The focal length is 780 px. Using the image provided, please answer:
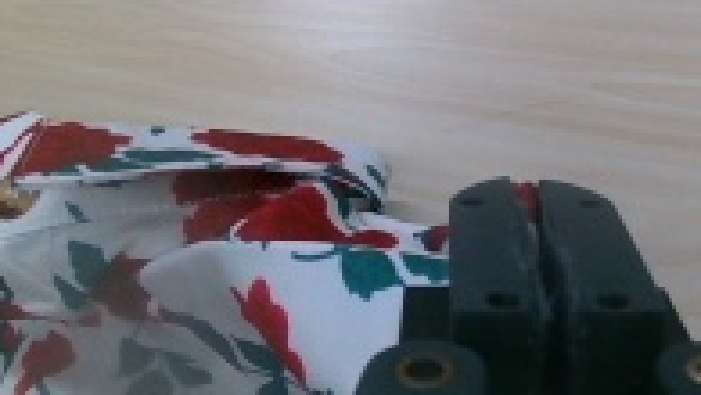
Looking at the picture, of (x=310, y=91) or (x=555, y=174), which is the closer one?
(x=555, y=174)

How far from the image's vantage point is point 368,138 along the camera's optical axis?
27.0 centimetres

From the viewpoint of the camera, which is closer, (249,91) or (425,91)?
(425,91)

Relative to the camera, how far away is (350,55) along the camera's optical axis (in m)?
0.297

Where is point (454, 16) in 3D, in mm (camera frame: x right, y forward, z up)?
(40, 294, 69)

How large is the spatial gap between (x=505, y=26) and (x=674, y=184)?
0.092 meters

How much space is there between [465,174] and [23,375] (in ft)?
0.466

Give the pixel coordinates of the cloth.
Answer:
[235, 289]

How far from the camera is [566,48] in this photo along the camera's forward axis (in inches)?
10.61

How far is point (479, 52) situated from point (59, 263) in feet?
0.509

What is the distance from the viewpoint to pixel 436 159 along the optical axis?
25.6 centimetres

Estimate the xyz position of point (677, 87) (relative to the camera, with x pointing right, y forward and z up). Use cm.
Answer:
(10.8, 24.5, 3.6)

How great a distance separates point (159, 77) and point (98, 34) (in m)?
0.047

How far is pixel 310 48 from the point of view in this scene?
1.003 ft

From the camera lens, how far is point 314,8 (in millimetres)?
319

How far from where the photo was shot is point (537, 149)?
24.7 cm

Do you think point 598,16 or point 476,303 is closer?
point 476,303

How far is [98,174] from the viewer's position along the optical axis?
7.99 inches
